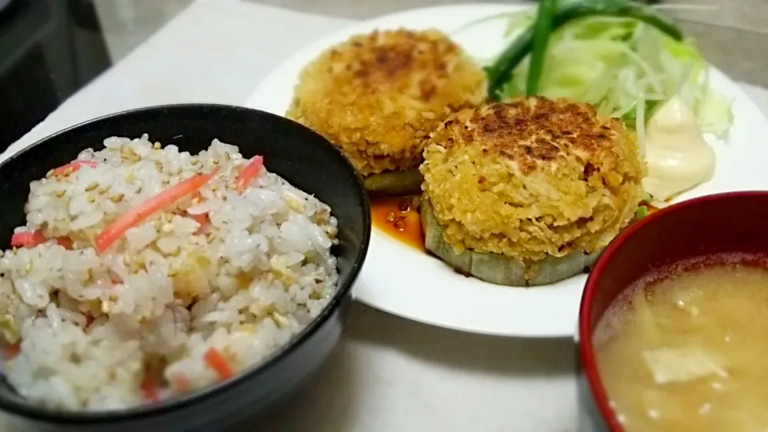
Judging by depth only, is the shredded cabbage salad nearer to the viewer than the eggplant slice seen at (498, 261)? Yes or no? No
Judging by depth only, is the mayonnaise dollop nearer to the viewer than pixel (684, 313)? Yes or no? No
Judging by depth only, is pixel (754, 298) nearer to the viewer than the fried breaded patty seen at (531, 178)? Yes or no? Yes
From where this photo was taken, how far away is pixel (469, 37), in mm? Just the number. 490
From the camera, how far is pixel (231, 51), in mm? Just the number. 523
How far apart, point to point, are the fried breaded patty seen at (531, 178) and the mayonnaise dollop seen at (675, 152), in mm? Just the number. 78
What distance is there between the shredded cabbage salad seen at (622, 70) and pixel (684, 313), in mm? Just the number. 185
